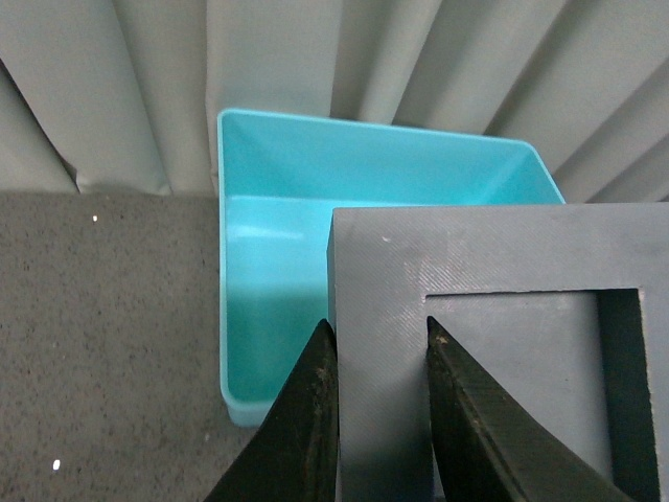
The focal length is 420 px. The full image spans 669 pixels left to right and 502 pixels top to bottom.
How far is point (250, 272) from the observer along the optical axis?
37.9cm

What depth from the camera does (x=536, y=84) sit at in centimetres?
42.5

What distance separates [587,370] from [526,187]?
14.75 inches

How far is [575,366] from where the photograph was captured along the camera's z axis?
4.08 inches

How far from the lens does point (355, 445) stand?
85 millimetres

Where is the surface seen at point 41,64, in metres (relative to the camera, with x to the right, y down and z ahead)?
(-0.182, -0.120, 0.258)

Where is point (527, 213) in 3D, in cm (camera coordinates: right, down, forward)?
(4.4, -1.0, 9.5)

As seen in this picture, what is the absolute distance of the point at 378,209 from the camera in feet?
0.298

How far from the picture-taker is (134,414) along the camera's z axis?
0.967ft

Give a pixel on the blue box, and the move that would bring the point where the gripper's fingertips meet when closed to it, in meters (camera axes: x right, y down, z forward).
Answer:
(273, 261), offset (-0.067, -0.014, 0.289)

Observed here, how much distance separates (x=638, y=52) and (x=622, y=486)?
0.412m

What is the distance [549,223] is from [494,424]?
51 mm

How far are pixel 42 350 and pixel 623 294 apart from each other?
0.352 meters

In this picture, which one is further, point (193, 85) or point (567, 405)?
point (193, 85)

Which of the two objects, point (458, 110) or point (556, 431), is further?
point (458, 110)

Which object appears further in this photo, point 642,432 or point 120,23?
point 120,23

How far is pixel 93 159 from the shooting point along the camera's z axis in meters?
0.333

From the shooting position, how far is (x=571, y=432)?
0.102m
